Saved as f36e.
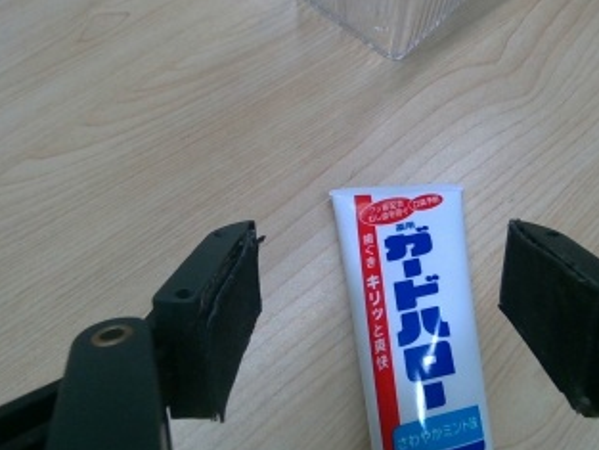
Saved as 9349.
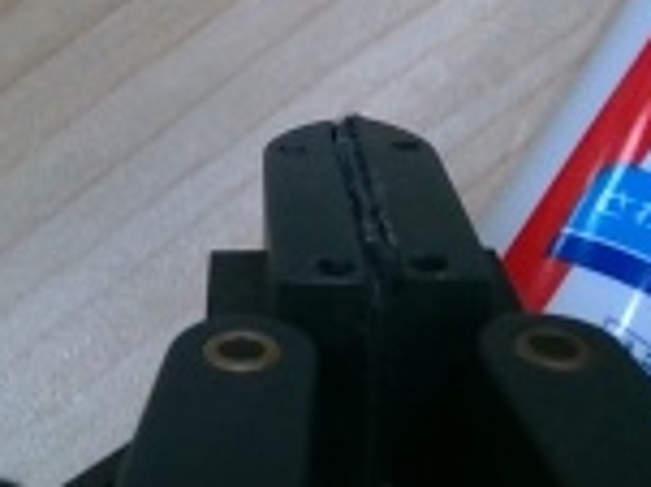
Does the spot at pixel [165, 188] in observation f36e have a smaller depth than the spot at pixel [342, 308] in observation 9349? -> Nope.
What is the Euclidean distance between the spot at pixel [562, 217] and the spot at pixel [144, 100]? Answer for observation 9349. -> 6 cm.
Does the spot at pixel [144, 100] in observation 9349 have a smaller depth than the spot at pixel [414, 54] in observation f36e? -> Yep.
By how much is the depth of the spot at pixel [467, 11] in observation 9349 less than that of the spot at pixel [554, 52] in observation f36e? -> 7 cm.
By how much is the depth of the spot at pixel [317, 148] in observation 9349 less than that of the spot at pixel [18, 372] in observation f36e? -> 9 cm.
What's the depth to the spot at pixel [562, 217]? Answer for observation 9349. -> 13 cm.
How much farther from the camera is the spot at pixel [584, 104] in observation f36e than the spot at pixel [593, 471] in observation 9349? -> 14 cm.
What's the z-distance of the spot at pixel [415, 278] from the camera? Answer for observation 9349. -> 8 cm.
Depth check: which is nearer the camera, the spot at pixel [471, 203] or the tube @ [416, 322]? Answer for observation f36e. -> The tube @ [416, 322].
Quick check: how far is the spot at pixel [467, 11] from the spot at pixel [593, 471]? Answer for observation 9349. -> 10 cm.
